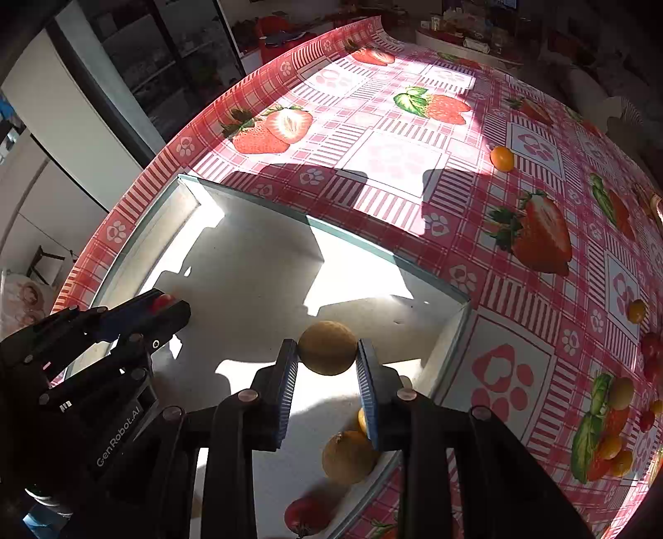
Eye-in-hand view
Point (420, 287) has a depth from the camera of 11.4 centimetres.
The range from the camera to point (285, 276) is 15.0 centimetres.
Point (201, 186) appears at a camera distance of 15.4 centimetres.
